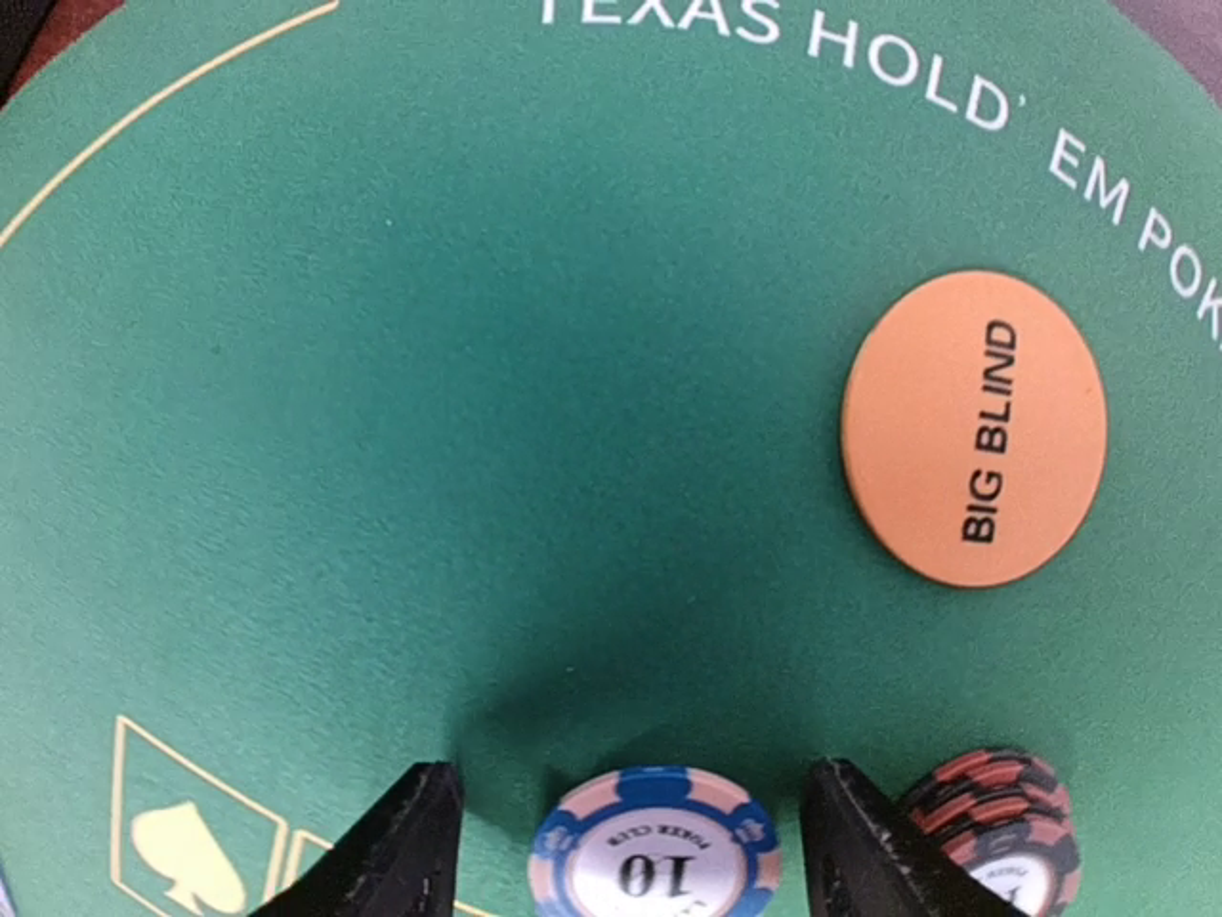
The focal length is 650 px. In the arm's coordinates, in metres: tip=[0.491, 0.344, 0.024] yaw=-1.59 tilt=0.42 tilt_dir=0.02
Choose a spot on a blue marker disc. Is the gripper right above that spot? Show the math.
Blue marker disc: at (646, 841)
Spot straight below the gripper: (631, 801)
Offset right in the picture ≈ 0.002 m
Offset up in the picture ≈ -0.003 m
Picture right, in the arm's axes = (cos(yaw), sin(yaw)) = (cos(-1.59), sin(-1.59)) = (-0.019, -1.000)
Picture up, in the arm's axes = (-sin(yaw), cos(yaw)) = (1.000, -0.019)
Move = offset right · picture right + offset up · picture up = 0.002 · (-0.019, -1.000) + (-0.003) · (1.000, -0.019) = (-0.003, -0.002) m
Target = tip + move = (0.491, 0.344) + (-0.003, -0.002) = (0.488, 0.342) m
Length of the move = √((-0.003)² + (-0.002)²) = 0.004 m
Lined up (within 0.02 m)? 0.004 < 0.02, so yes
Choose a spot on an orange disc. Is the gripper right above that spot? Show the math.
Orange disc: at (974, 425)
Spot straight below the gripper: (631, 801)
Offset right in the picture ≈ 0.054 m
Offset up in the picture ≈ 0.058 m
Picture right, in the arm's axes = (cos(yaw), sin(yaw)) = (cos(-1.59), sin(-1.59)) = (-0.019, -1.000)
Picture up, in the arm's axes = (-sin(yaw), cos(yaw)) = (1.000, -0.019)
Move = offset right · picture right + offset up · picture up = 0.054 · (-0.019, -1.000) + 0.058 · (1.000, -0.019) = (0.057, -0.055) m
Target = tip + move = (0.491, 0.344) + (0.057, -0.055) = (0.548, 0.289) m
Length of the move = √(0.057² + (-0.055)²) = 0.079 m
Lined up (within 0.02 m)? 0.079 ≥ 0.02, so no
